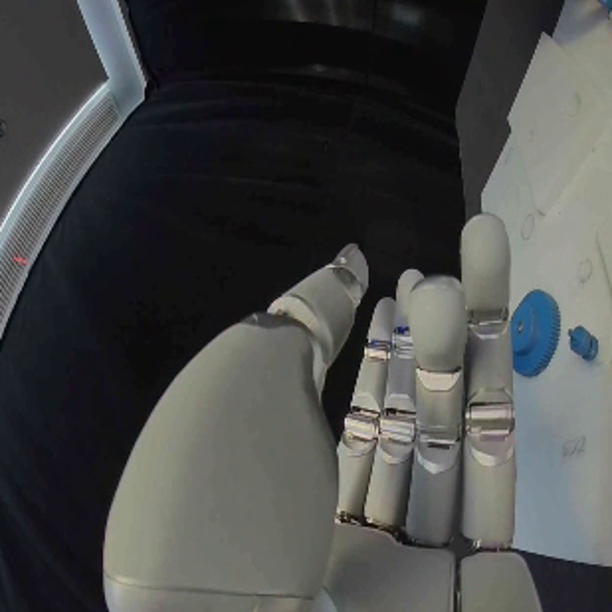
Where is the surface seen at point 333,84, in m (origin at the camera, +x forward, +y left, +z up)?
(1.273, -0.139, 0.949)

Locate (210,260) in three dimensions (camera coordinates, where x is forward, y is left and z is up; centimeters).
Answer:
(80.9, 29.4, 11.9)

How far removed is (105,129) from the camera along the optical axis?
52.02 inches

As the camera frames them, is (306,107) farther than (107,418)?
Yes

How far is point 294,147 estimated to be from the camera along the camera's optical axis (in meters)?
1.031

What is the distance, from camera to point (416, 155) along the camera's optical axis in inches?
39.26

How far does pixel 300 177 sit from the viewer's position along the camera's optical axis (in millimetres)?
947

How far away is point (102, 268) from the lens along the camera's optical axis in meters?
0.851

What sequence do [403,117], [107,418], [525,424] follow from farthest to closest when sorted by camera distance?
[403,117]
[107,418]
[525,424]

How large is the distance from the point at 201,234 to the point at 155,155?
1.976ft

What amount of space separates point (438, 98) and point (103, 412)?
6.029ft

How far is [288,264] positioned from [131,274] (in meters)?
0.547

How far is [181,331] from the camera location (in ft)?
2.335

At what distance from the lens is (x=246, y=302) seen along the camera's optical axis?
0.737 metres

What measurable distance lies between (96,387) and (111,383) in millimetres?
68

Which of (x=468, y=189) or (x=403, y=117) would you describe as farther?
(x=403, y=117)

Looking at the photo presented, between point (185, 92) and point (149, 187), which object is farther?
point (185, 92)

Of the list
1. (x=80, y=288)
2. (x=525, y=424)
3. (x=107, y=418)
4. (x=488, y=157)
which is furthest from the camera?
(x=80, y=288)

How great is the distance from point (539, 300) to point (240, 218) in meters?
0.844

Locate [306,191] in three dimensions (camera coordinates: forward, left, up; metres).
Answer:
(0.913, 0.001, 0.320)

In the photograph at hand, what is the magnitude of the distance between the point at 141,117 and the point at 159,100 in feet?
0.530

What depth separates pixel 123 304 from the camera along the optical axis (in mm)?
770

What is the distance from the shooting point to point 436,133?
107.6cm
